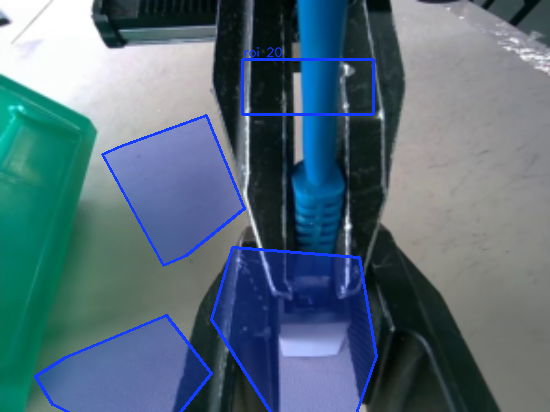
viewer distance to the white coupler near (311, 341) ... 0.083 meters
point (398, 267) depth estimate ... 0.068 meters
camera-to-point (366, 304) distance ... 0.067 meters
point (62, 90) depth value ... 0.230 meters
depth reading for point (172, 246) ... 0.132 meters
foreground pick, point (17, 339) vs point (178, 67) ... point (17, 339)
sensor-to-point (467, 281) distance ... 0.109 meters
